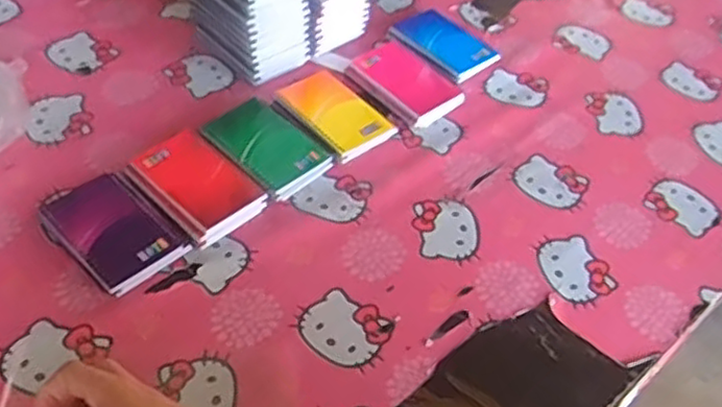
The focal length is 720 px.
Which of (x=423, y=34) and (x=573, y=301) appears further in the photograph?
(x=423, y=34)

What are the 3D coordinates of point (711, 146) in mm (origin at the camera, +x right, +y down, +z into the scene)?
(459, -75, 946)

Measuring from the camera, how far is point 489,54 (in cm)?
99.7

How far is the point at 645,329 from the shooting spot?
73.3 centimetres

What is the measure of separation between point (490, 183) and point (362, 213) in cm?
16.5

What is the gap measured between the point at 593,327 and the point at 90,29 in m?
0.735

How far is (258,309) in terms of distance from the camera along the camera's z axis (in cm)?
69.2

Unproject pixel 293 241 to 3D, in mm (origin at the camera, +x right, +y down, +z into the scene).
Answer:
(-71, 40, 756)

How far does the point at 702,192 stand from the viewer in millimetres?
883

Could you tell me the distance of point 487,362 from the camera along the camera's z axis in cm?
67.8

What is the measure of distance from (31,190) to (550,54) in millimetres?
694

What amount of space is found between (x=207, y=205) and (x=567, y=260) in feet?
1.273

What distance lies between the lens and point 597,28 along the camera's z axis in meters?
1.114

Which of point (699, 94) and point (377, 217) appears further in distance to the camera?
point (699, 94)

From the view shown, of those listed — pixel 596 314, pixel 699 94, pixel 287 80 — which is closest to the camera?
pixel 596 314

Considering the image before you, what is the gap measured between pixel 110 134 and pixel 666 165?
26.66 inches

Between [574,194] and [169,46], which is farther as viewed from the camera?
[169,46]

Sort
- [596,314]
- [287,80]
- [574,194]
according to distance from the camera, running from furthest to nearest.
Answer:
1. [287,80]
2. [574,194]
3. [596,314]

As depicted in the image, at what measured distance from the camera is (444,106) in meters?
0.908

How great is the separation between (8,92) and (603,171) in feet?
2.297

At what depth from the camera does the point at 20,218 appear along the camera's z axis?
0.739 m

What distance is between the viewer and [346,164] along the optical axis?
82.7cm

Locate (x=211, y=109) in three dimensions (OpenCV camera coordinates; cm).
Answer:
(-18.4, -11.6, 88.6)
